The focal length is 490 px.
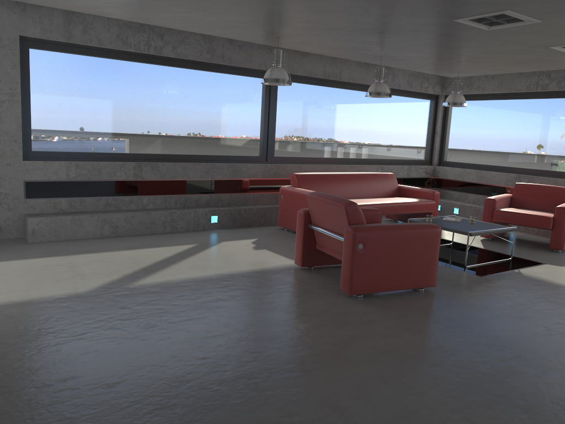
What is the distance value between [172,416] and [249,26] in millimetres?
4339

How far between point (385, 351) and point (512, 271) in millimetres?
3167

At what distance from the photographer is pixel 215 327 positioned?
3.72m

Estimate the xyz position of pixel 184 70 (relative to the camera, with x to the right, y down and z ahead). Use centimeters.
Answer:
(-144, -208, 723)

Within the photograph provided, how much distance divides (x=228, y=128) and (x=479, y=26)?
406 centimetres

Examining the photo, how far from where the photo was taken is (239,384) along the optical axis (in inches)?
114

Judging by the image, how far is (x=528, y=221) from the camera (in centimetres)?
718

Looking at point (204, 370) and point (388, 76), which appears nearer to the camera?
point (204, 370)

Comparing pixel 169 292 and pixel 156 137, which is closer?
pixel 169 292

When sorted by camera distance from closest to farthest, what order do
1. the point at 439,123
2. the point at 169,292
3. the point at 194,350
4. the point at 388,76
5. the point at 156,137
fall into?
the point at 194,350, the point at 169,292, the point at 156,137, the point at 388,76, the point at 439,123

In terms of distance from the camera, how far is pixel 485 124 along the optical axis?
9.76m

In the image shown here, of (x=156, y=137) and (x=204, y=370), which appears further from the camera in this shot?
(x=156, y=137)

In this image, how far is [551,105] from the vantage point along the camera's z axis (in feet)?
28.5

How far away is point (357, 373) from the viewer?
311cm

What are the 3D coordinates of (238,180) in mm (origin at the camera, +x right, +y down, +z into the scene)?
(-711, -510, 7874)

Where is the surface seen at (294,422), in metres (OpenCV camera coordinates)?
(0.06, 1.09, 2.54)

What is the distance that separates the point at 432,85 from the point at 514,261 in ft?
16.3

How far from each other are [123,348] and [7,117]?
4.03m

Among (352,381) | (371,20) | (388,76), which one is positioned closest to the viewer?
(352,381)

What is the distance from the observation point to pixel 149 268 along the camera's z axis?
515 cm

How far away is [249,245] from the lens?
6.46m

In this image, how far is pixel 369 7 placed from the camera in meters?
4.46

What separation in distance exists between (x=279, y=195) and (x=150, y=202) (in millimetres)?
2251
